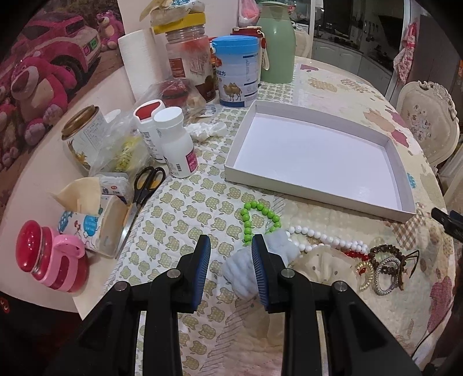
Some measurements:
required jaw opening for the white bottle near [176, 140]: 44 mm
nearer to lens (the white bottle near [176, 140] / the white tray near [332, 159]): The white bottle
